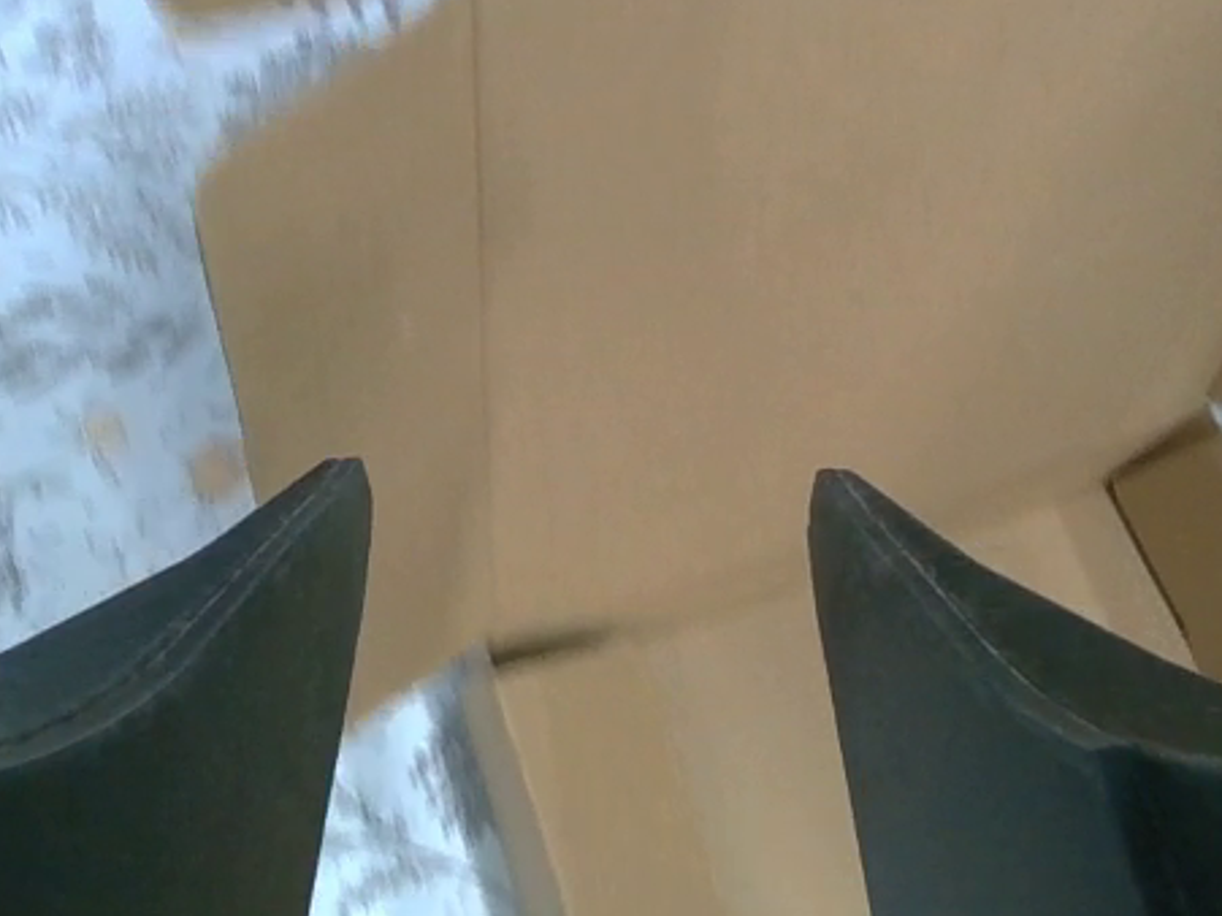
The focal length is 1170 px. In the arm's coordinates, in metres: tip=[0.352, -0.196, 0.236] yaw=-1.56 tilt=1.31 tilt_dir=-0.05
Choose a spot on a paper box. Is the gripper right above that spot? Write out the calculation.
Paper box: at (955, 128)
Going straight down, the gripper lands at: (431, 713)
Gap right in the image ~ 0.087 m
Gap up in the image ~ 0.100 m
Image right, in the arm's axes = (cos(yaw), sin(yaw)) = (cos(-1.56), sin(-1.56)) = (0.011, -1.000)
Image up, in the arm's axes = (-sin(yaw), cos(yaw)) = (1.000, 0.011)
Move = gap right * image right + gap up * image up = 0.087 * (0.011, -1.000) + 0.100 * (1.000, 0.011) = (0.101, -0.086) m
Goal = tip + move = (0.352, -0.196) + (0.101, -0.086) = (0.453, -0.282) m
Length of the move = sqrt(0.101**2 + (-0.086)**2) = 0.133 m
Lined up (within 0.02 m)? 0.133 >= 0.02, so no
